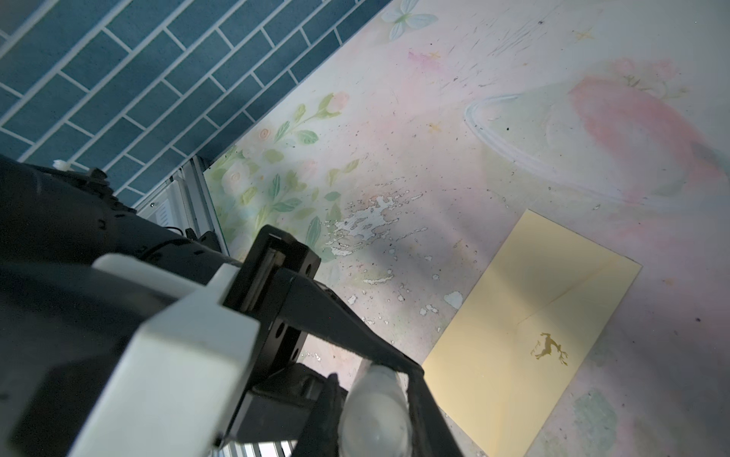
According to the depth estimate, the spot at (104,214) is 12.5 centimetres from the camera.
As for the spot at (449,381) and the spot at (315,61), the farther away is the spot at (315,61).
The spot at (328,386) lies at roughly 8.5 centimetres from the camera.
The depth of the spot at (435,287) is 30.5 centimetres.
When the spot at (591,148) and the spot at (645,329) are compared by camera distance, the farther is the spot at (591,148).
